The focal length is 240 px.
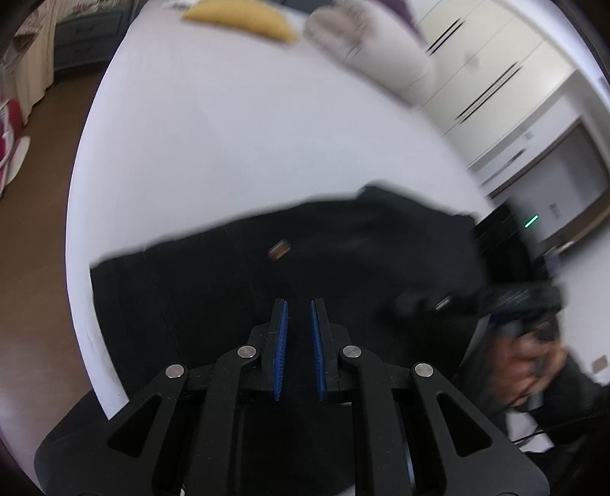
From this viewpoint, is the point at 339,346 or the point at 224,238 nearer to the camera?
the point at 339,346

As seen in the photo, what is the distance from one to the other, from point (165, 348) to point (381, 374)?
5.04 inches

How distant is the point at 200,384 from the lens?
0.063m

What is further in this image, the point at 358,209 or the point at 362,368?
the point at 358,209

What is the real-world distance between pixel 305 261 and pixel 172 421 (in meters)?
0.166

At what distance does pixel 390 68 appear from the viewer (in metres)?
0.743

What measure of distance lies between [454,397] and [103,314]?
7.50 inches

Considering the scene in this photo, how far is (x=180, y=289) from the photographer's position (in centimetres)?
14.7

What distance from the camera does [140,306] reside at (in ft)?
0.419

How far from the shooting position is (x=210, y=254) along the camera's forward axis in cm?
16.8

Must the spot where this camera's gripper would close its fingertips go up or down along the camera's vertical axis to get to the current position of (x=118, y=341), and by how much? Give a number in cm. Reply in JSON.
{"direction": "down", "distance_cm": 2.6}

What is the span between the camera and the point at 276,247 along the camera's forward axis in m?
0.198

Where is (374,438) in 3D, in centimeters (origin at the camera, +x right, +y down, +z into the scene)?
(1.8, 4.6, 4.1)

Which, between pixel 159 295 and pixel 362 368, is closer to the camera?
pixel 362 368

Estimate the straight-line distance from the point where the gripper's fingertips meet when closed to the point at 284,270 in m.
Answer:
0.062

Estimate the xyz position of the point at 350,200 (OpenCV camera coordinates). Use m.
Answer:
(0.060, -0.055, 0.272)

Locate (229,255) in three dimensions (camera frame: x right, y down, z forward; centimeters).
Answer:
(-5.4, 0.6, 17.4)

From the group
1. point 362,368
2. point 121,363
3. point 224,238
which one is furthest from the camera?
point 224,238

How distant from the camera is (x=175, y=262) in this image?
154 mm

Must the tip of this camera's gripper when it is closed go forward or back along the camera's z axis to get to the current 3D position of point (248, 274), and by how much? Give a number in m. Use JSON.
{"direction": "forward", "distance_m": 0.044}

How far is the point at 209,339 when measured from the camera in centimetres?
13.8

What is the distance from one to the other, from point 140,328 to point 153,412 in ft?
0.302

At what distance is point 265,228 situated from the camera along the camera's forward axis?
0.668 ft

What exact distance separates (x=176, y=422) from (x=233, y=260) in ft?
0.442

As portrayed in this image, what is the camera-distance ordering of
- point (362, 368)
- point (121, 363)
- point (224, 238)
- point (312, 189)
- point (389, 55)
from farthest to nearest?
1. point (389, 55)
2. point (312, 189)
3. point (224, 238)
4. point (121, 363)
5. point (362, 368)

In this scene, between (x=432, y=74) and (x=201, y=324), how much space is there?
4.624ft

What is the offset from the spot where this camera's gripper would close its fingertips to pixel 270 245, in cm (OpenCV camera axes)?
(-2.5, -3.6, 6.7)
